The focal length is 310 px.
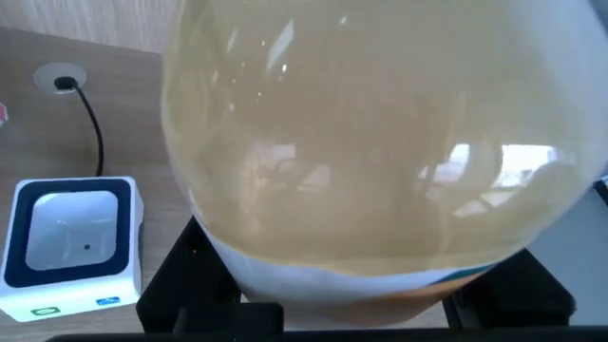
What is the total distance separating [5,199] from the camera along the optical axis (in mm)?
316

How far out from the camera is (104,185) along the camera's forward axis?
305 mm

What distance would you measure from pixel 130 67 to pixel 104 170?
0.576 feet

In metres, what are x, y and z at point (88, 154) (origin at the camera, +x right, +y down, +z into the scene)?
(-0.260, -0.019, 0.371)

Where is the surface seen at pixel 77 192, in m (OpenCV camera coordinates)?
(-0.214, 0.021, 0.290)

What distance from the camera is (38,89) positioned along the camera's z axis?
0.391 m

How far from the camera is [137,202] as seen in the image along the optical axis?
32.3cm

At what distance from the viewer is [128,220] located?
0.301m

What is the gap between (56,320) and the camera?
0.914 ft

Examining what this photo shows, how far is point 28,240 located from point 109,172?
4.95 inches

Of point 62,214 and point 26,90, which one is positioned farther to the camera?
point 26,90

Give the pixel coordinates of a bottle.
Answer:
(381,142)

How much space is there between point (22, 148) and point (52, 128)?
38mm

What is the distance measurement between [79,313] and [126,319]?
4.1cm

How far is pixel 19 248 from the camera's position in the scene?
0.254 metres

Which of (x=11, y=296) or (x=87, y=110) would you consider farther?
(x=87, y=110)

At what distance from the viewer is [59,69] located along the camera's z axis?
1.361 feet
